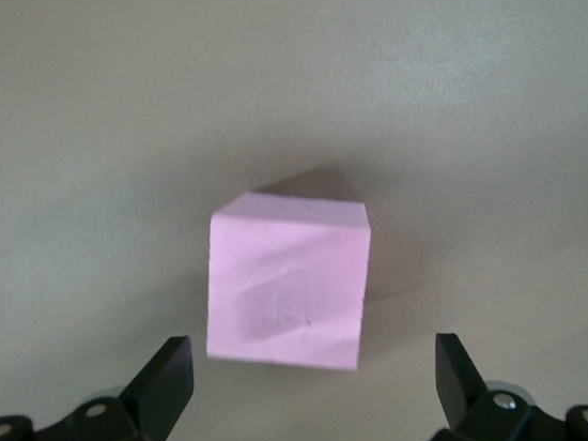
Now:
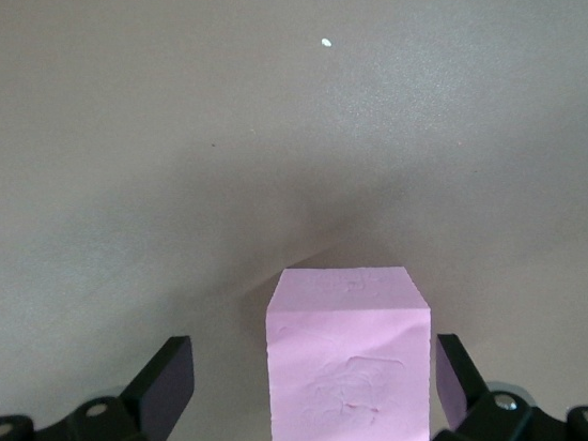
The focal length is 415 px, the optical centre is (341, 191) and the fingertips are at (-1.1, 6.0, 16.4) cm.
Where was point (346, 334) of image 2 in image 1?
[287, 245]
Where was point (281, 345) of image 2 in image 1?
[223, 249]
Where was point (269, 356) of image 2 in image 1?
[211, 259]
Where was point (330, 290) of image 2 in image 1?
[282, 208]
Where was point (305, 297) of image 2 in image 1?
[255, 209]
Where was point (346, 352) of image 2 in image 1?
[286, 263]
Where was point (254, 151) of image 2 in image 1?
[226, 76]
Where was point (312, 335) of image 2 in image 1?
[254, 243]
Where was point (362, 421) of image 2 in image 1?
[296, 332]
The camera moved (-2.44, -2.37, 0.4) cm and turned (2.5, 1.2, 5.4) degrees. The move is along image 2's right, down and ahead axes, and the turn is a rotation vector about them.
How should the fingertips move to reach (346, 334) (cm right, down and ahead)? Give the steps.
Same point in image 1: (287, 245)
Lens distortion: small
Without the rotation = (287, 245) rotated by (-2.5, -1.2, -5.4) degrees = (284, 269)
Disparity in y = 269 - 334 = -65 px
Pixels from centre = 269 - 191 = 78 px
Depth = (focal length * move down - pixels from centre * move ahead) / disparity = (415 * (-2.37) - 78 * 0.4) / (-65) = (-983.55 - 31.2) / (-65) = -1014.75 / (-65) = 15.6 cm
Right of the camera = (x - centre x) * depth / focal length = (346 - 341) * 15.6 / 415 = 0.2 cm
Down from the camera = (y - centre y) * depth / focal length = (334 - 191) * 15.6 / 415 = 5.4 cm
From the fingertips = (right, down, depth) - fingertips = (0.2, 5.4, 15.6) - (-1.1, 6.0, 16.4) = (1.3, -0.6, -0.8) cm
Between the fingers? yes
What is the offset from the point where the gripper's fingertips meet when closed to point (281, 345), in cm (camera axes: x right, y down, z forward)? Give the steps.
Same point in image 1: (223, 249)
Lens distortion: small
Without the rotation = (223, 249) rotated by (-2.5, -1.2, -5.4) degrees = (220, 279)
Disparity in y = 279 - 345 = -66 px
Pixels from centre = 279 - 191 = 88 px
Depth = (focal length * move down - pixels from centre * move ahead) / disparity = (415 * (-2.37) - 88 * 0.4) / (-66) = (-983.55 - 35.2) / (-66) = -1018.75 / (-66) = 15.4 cm
Right of the camera = (x - centre x) * depth / focal length = (281 - 341) * 15.4 / 415 = -2.2 cm
Down from the camera = (y - centre y) * depth / focal length = (345 - 191) * 15.4 / 415 = 5.7 cm
From the fingertips = (right, down, depth) - fingertips = (-2.2, 5.7, 15.4) - (-1.1, 6.0, 16.4) = (-1.1, -0.3, -1.0) cm
Between the fingers? yes
